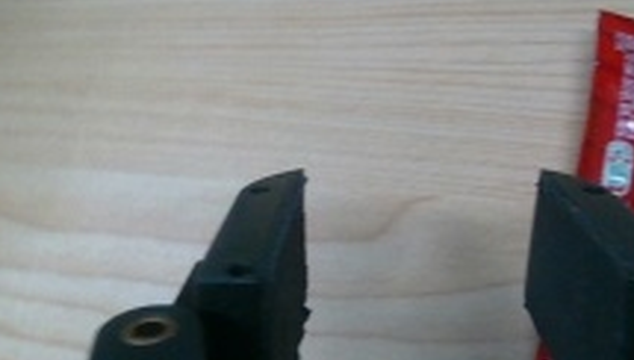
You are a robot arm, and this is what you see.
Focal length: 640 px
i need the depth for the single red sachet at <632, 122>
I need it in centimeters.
13.8 centimeters
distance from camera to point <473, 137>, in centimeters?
16.0 centimeters
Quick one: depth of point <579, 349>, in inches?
3.2 inches
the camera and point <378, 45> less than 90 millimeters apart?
no
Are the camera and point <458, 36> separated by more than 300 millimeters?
no
